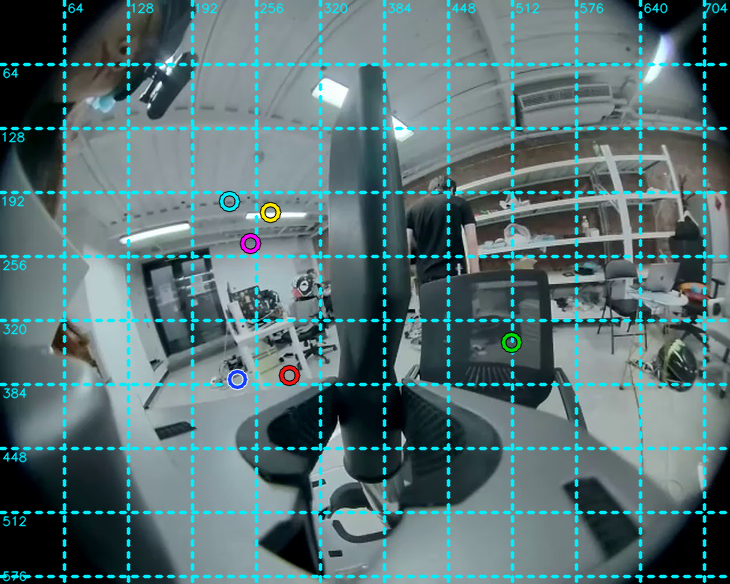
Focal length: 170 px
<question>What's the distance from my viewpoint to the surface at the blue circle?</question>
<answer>Roughly 2.16 m.</answer>
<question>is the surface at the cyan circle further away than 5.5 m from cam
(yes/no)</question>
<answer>No.</answer>
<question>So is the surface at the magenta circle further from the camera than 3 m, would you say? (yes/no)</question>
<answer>Yes.</answer>
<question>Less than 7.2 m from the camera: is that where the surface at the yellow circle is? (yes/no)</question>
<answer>Yes.</answer>
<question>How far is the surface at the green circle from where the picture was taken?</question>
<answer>I'd estimate 0.51 m.</answer>
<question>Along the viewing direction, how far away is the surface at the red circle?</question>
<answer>It's about 2.11 m away.</answer>
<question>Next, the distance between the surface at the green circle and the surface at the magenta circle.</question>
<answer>Somewhere around 6.04 m.</answer>
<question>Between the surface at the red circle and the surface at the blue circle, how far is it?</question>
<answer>It's about 0.98 m.</answer>
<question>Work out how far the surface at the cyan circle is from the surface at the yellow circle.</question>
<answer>Roughly 0.87 m.</answer>
